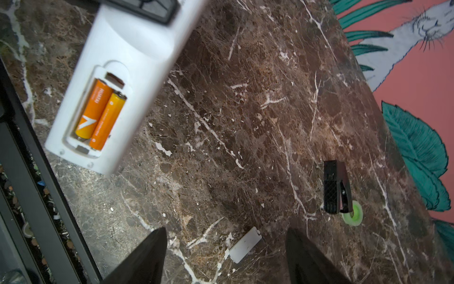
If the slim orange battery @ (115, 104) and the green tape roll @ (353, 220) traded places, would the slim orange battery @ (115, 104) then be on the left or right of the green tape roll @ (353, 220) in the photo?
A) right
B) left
A)
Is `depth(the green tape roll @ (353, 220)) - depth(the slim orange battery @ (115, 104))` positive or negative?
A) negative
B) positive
B)
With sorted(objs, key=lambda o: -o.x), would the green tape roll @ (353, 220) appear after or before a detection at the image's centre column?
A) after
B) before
B)
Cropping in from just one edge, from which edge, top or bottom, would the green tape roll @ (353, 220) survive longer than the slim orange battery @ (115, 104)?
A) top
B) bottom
A)
